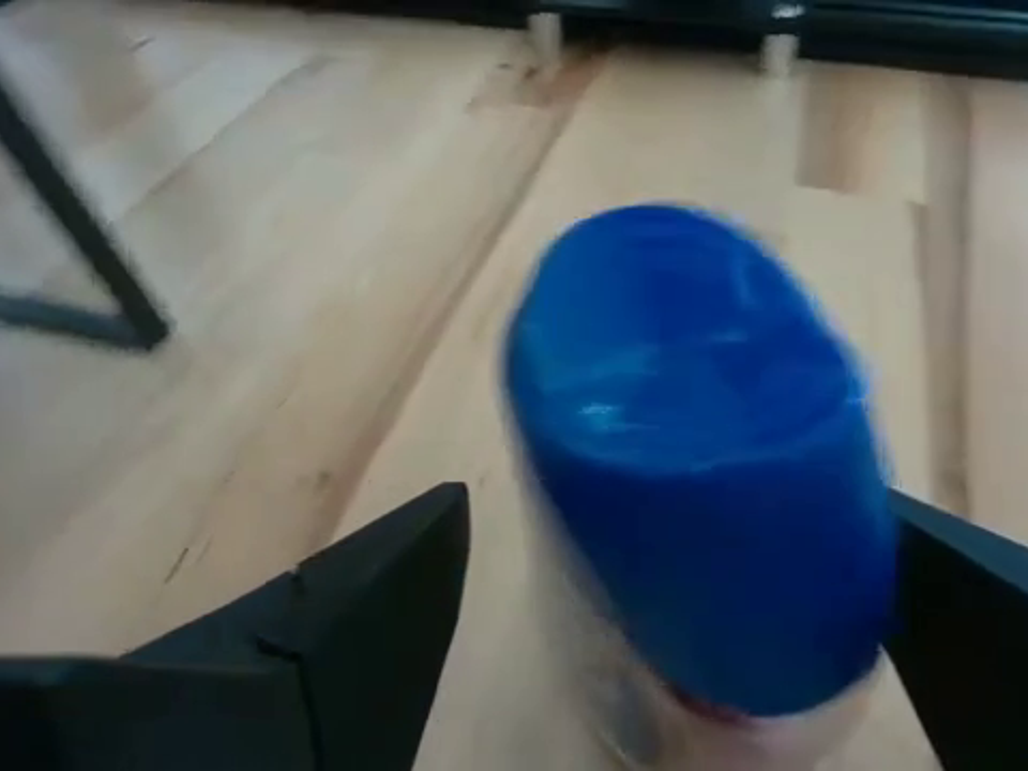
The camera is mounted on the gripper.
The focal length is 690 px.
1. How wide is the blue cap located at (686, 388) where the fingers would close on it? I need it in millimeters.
36 millimeters
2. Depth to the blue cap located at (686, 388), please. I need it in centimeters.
7.6 centimeters
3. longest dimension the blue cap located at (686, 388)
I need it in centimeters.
6.5 centimeters
